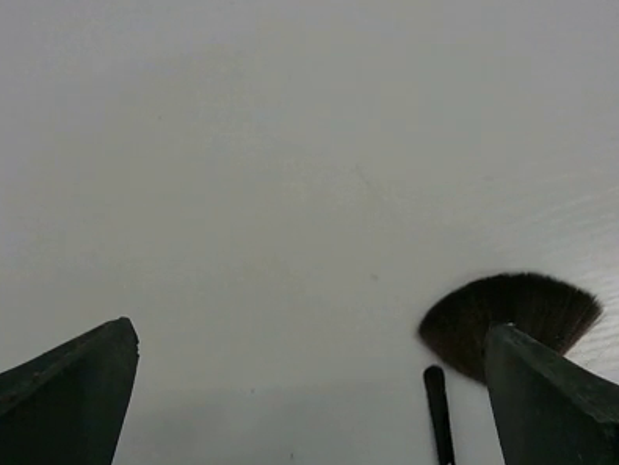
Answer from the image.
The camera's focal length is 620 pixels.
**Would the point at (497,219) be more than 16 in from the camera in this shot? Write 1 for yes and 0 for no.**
0

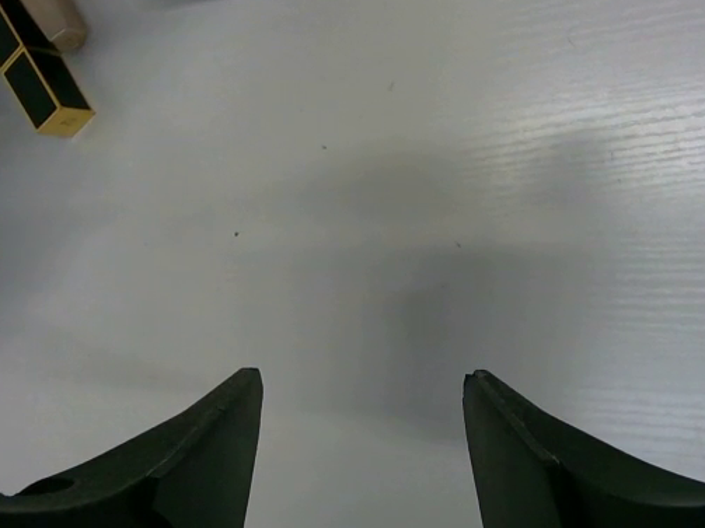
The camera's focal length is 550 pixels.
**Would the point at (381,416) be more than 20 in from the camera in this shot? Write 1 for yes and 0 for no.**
0

